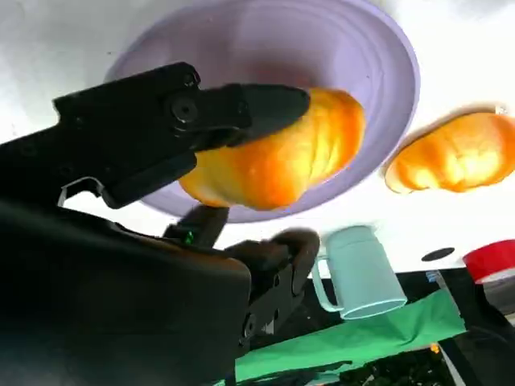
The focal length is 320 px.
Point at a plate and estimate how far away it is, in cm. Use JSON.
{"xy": [344, 44], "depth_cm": 17.4}
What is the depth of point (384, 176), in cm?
30.3
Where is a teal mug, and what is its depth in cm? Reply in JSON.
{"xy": [368, 291], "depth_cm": 34.9}
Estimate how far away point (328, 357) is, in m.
0.825
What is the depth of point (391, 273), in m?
0.364
